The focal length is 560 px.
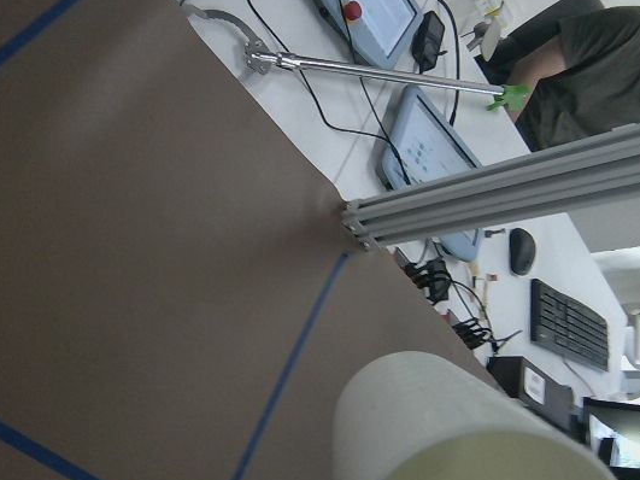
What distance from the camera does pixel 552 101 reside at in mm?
1651

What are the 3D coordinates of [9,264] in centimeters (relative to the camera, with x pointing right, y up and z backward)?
(-23.2, -1.8, -41.0)

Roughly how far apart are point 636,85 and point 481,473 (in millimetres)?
1706

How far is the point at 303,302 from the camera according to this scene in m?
0.620

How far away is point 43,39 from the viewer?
0.456 metres

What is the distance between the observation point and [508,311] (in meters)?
1.190

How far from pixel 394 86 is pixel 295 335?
578 millimetres

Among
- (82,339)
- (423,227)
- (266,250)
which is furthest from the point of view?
(423,227)

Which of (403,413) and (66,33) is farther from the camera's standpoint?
(66,33)

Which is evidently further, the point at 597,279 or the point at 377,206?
the point at 597,279

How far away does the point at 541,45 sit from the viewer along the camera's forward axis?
165.3 centimetres

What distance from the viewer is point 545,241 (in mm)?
1381

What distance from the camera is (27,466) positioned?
39.8 centimetres

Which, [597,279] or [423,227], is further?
[597,279]

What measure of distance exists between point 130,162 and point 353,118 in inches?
19.24

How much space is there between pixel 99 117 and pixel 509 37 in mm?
1578

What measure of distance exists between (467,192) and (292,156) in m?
0.201

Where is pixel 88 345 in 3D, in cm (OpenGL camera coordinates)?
(-18.5, -8.4, -44.3)

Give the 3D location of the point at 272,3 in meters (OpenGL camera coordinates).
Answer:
(-0.069, 0.350, -0.820)

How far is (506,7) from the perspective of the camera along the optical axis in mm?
2378

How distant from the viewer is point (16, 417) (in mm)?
397

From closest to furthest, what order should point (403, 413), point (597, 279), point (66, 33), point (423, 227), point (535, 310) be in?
point (403, 413) < point (66, 33) < point (423, 227) < point (535, 310) < point (597, 279)

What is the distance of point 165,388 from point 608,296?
150.1cm
